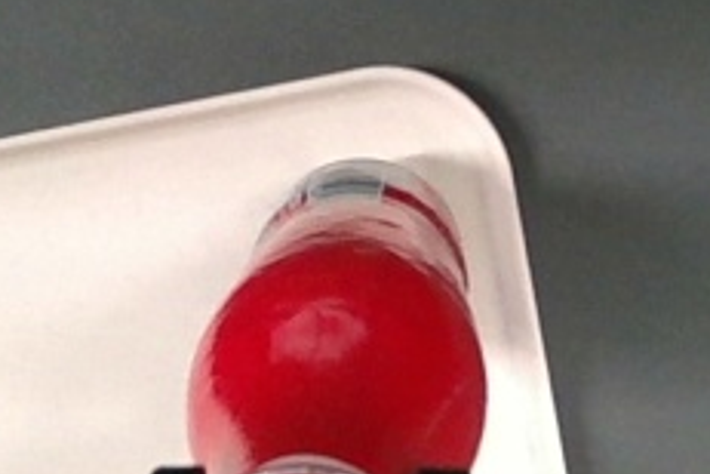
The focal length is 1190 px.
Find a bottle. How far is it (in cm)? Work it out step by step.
Location: (336, 373)
Edge pixels: (196, 453), (469, 464)
Apparent size = √((469 − 196)² + (464 − 453)²) = 273 px
Real size ≈ 4.0 cm
Depth = focal length × real size / apparent size = 1190 × 4.0 / 273 = 17.4 cm
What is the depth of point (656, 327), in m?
0.320
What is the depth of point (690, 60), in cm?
31.5
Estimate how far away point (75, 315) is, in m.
0.336
